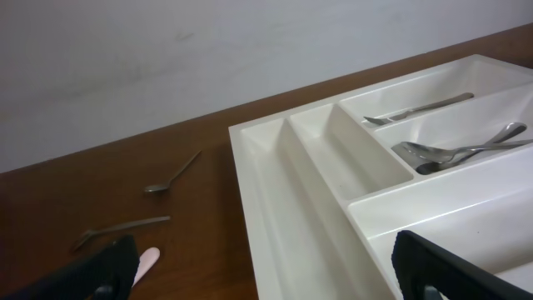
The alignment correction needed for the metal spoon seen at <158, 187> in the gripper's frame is 17 cm left and 16 cm down.
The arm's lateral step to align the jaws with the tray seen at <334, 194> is 7 cm right.
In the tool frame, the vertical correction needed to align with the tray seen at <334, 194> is 8 cm down.
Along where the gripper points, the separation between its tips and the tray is 15 cm.
